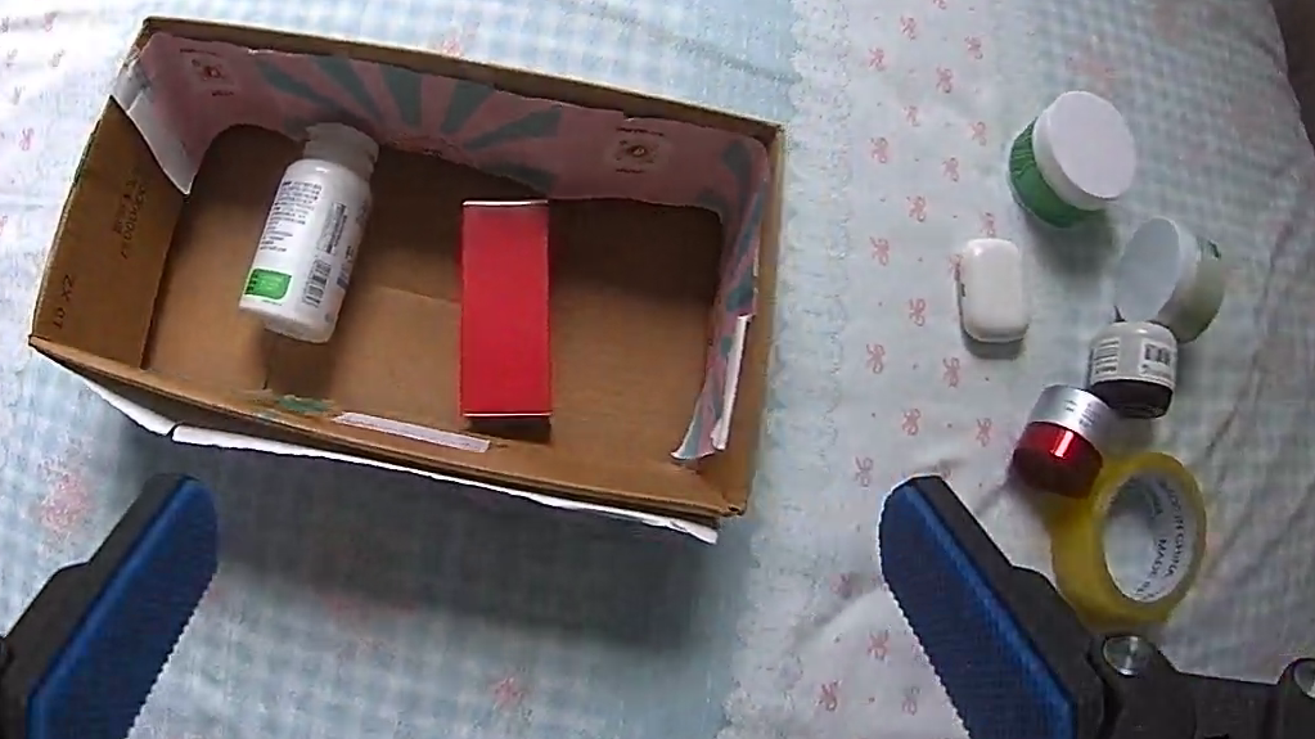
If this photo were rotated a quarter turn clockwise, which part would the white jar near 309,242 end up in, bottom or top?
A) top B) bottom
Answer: A
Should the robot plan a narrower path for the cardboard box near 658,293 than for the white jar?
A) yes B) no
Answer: B
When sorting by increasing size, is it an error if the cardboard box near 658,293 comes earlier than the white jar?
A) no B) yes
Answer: B
